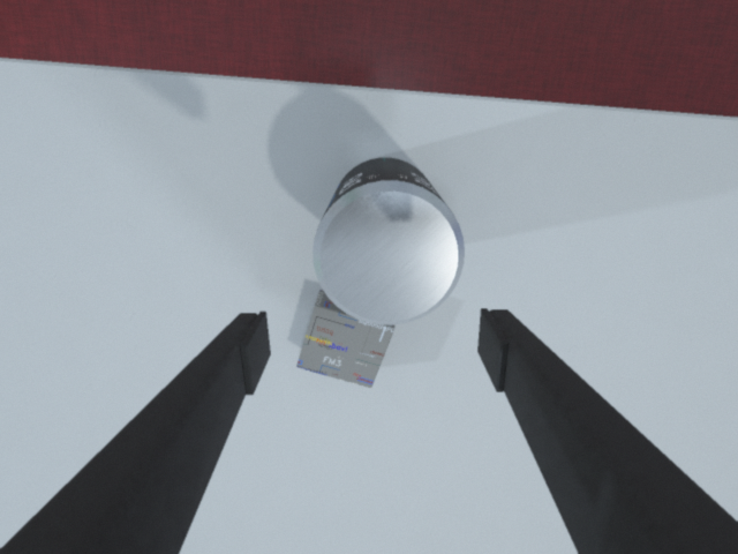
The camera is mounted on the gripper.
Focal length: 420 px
Operator: Which sits further from the lens, the box near <343, 344> or the can near <388, 245>?
Robot: box
Operator: What's the z-distance of the spot at pixel <311, 121> from the camera, in cm?
Robot: 28.5
Operator: Please compare the spot at pixel <175, 150> and the spot at pixel <257, 34> and say which is nearer to the camera.
Robot: spot at pixel <175, 150>
Operator: depth check: the spot at pixel <535, 27> beyond the spot at pixel <28, 154>? True or false?
Robot: true
Operator: Along the viewing direction, how far away is the spot at pixel <217, 134>, in cm?
Robot: 28.8
Operator: Let me know whether the spot at pixel <414, 158> is farther from the camera than 60 centimetres. True or false?
Robot: false
